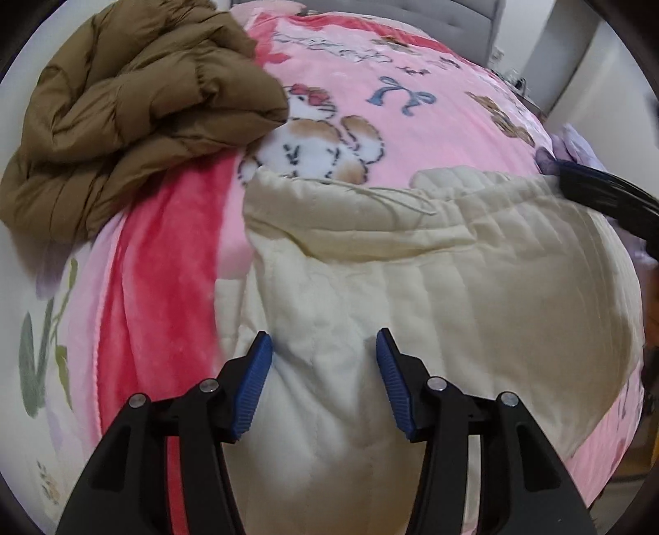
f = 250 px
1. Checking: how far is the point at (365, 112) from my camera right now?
Depth: 33.9 centimetres.
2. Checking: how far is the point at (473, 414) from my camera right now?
Depth: 6.4 centimetres.
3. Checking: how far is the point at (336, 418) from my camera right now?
Depth: 11.0 centimetres.
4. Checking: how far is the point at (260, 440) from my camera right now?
Depth: 10.5 centimetres.
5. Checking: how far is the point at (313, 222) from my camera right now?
Depth: 14.7 centimetres.
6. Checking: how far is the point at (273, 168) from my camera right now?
Depth: 26.2 centimetres.
